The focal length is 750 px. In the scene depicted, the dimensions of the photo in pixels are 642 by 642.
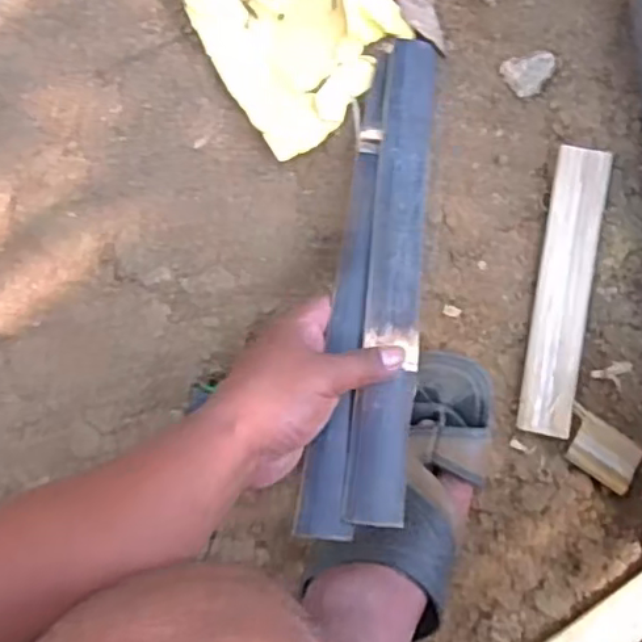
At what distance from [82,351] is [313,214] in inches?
8.59

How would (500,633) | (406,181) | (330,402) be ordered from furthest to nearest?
(500,633) → (406,181) → (330,402)

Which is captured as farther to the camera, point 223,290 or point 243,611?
point 223,290

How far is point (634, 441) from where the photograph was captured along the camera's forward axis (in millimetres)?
558

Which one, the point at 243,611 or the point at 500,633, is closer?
the point at 243,611

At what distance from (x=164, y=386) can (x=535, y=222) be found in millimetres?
321

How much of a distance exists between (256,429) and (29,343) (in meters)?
0.301

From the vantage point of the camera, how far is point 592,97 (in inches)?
21.09

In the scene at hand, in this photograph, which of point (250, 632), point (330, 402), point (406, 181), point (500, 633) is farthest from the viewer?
point (500, 633)

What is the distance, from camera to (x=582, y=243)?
53.6 cm

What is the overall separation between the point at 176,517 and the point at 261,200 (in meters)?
0.283

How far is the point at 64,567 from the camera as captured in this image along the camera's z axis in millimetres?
336

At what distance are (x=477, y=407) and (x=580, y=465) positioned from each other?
88 mm

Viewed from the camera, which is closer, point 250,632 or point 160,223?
point 250,632

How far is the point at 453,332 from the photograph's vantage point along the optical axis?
582mm

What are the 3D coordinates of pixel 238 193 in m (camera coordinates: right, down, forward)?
(-0.065, -0.103, 0.612)

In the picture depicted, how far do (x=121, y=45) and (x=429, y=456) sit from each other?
41.1cm

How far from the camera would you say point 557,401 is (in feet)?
1.826

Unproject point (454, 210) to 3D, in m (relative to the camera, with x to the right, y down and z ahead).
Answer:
(0.104, -0.085, 0.571)

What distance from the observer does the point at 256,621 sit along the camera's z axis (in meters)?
0.209

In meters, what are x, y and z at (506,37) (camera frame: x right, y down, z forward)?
(0.143, -0.221, 0.551)

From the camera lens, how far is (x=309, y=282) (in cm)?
61.1

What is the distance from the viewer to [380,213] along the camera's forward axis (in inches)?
20.91
